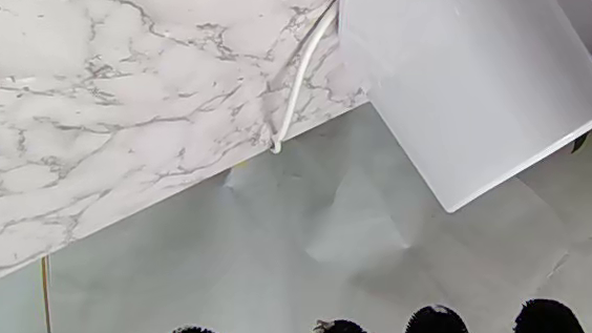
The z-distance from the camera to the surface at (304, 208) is 0.989 metres.
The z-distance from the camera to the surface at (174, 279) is 0.842 metres.
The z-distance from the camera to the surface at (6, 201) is 0.439 metres.
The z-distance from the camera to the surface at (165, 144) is 0.496 metres.
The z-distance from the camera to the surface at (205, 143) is 0.537 metres.
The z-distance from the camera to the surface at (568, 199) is 0.961 metres.
